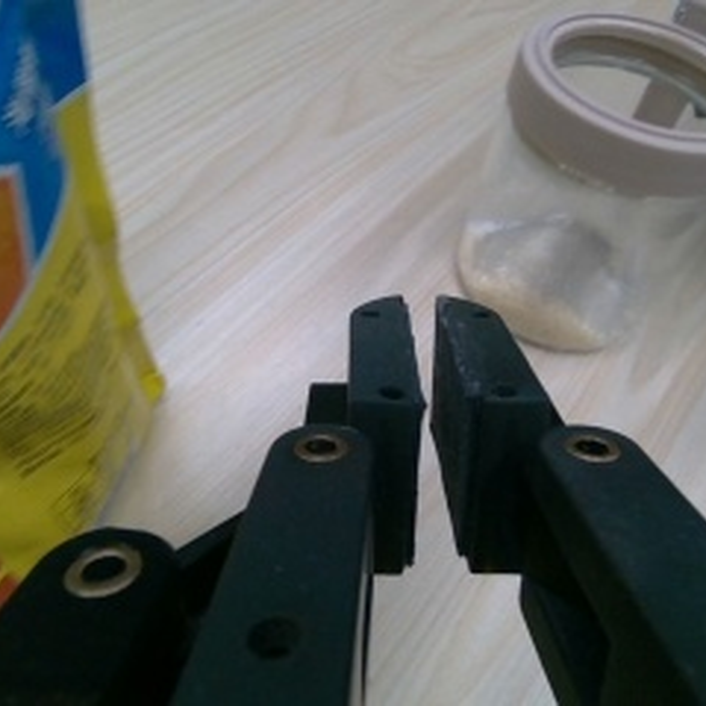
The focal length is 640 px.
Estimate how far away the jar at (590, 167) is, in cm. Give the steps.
Real size ≈ 6.7 cm
Edges: (510, 106), (674, 232)
Size in the image = sqrt((674 - 510)^2 + (232 - 106)^2) = 207 px
Distance from the camera = focal length * real size / size in the image = 640 * 6.7 / 207 = 20.7 cm
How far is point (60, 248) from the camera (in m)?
0.12
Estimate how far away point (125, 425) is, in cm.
16.6
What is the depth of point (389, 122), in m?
0.33
